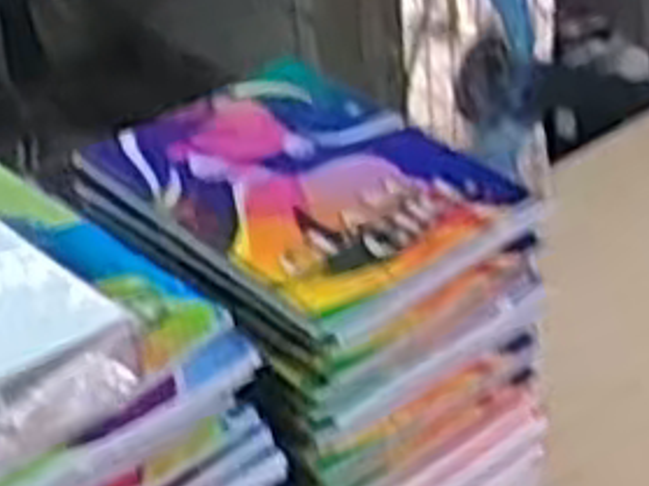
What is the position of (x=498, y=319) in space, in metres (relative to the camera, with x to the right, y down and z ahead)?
(0.090, 0.040, 0.790)

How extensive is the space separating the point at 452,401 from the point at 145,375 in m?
0.190

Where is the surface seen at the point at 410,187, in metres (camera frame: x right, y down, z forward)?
(0.044, -0.029, 0.789)

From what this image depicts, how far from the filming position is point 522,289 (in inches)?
31.22

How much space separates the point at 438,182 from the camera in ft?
2.599

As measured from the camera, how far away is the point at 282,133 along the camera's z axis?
850 mm

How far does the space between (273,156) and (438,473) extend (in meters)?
0.193

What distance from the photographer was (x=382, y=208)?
77.5cm

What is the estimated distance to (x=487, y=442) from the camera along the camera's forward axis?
0.835m

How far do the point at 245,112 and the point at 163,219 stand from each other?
117 millimetres

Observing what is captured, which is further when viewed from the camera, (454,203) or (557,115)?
(557,115)

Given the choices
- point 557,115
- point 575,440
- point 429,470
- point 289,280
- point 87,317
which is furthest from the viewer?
point 557,115

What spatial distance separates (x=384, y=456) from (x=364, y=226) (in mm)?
118

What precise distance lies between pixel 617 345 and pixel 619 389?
0.100 ft

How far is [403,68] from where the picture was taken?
2.610 m

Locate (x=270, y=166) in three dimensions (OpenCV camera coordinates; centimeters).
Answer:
(-2.9, -4.1, 81.8)

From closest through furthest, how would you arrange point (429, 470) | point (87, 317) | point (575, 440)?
point (87, 317) < point (429, 470) < point (575, 440)

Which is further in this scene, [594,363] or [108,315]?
[594,363]

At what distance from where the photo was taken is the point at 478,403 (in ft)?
2.652

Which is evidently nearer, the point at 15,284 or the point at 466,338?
the point at 15,284

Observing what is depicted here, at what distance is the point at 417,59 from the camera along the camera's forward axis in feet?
8.410

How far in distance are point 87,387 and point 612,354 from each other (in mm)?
416

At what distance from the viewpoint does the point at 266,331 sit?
73.2cm
